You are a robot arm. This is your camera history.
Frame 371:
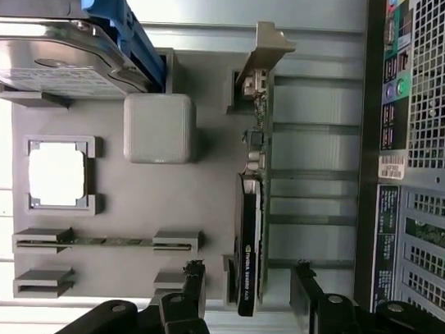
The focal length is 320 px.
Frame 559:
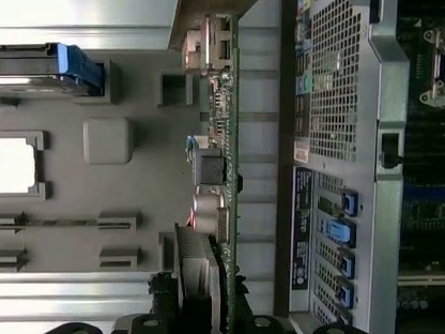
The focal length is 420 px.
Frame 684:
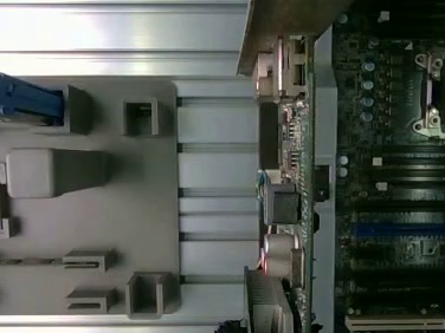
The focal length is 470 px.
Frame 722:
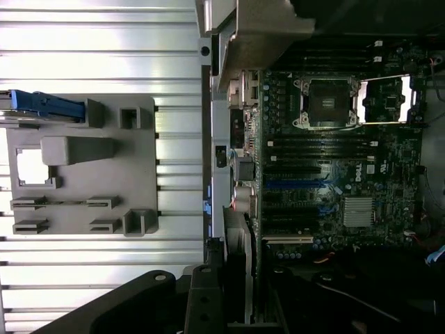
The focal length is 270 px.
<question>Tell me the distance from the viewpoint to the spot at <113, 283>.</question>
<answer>approx. 43.5 cm</answer>
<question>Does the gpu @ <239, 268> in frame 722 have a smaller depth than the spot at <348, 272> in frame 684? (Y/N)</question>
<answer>Y</answer>
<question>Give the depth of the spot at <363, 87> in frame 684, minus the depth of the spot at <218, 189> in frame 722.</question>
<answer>14.0 cm</answer>
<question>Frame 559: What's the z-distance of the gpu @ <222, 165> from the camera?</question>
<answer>approx. 14.0 cm</answer>
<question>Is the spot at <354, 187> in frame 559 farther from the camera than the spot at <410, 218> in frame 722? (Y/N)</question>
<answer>N</answer>
